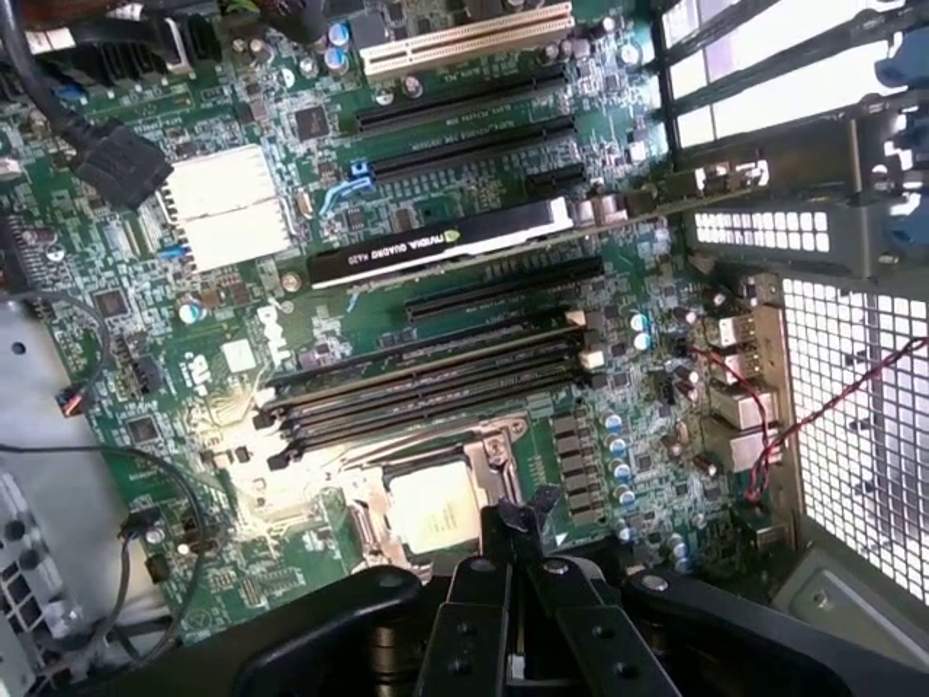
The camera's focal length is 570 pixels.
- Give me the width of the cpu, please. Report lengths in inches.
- 1.8 in
